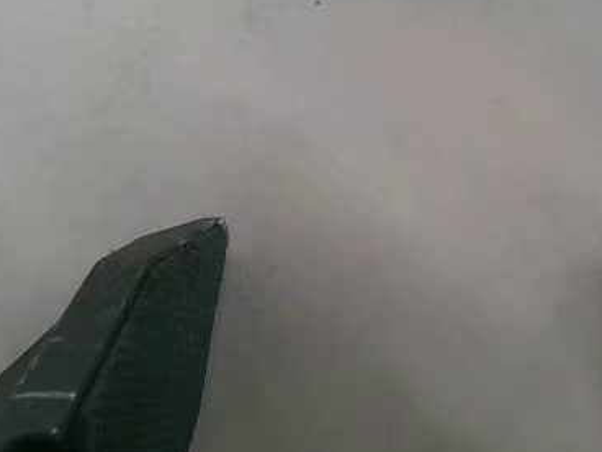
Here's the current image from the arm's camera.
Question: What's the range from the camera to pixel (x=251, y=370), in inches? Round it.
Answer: ~4in

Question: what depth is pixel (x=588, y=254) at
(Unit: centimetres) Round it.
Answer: ~11cm

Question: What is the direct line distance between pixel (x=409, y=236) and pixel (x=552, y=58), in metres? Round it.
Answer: ~0.05m

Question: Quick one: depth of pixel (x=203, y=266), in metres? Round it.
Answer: ~0.10m

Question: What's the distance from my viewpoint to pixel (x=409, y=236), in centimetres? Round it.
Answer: ~11cm

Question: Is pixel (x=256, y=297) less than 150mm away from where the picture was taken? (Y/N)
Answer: Y

